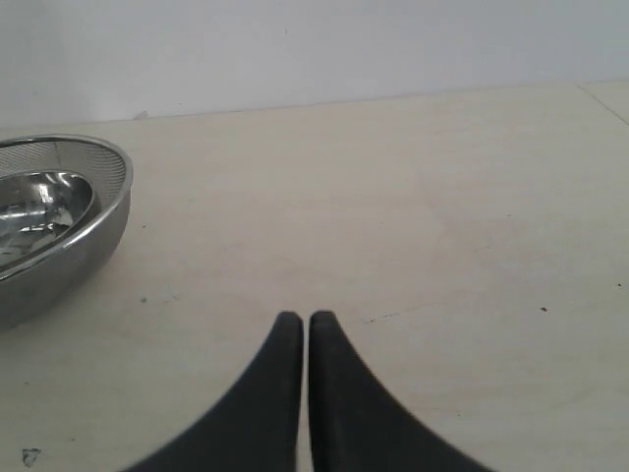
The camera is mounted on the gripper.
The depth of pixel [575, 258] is 15.3 inches.
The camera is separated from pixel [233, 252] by 16.9 inches.
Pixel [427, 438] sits 2.7 inches from the camera.
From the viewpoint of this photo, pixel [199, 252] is 17.0 inches away.
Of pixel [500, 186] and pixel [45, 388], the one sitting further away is pixel [500, 186].
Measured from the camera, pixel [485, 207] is 17.9 inches away.
